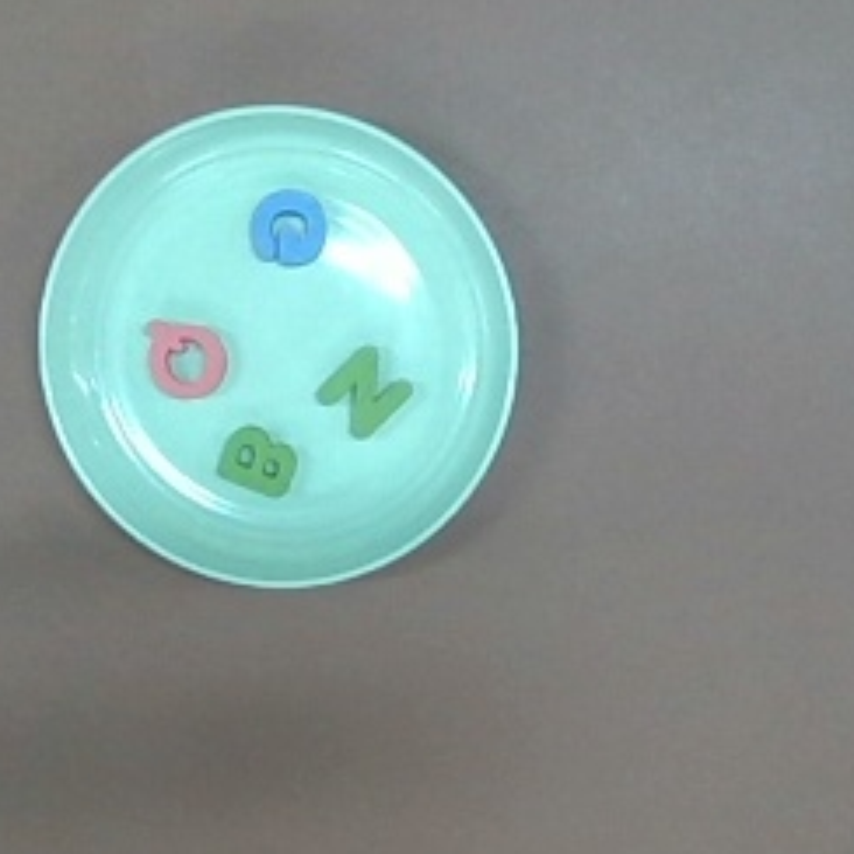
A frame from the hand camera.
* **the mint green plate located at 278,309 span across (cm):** 19.8
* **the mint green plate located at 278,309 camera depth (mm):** 579
